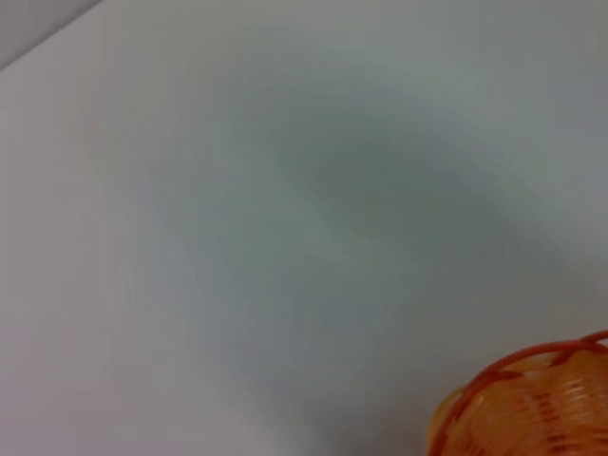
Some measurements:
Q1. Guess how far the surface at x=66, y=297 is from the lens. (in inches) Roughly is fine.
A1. 10

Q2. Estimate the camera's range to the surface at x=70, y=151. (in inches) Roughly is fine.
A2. 11

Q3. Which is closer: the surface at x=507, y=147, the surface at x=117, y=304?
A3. surface at x=117, y=304

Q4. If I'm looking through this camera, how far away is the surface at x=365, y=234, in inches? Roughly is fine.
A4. 10

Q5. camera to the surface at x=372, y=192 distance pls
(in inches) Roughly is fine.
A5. 11

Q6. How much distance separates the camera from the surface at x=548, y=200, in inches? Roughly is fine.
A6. 11

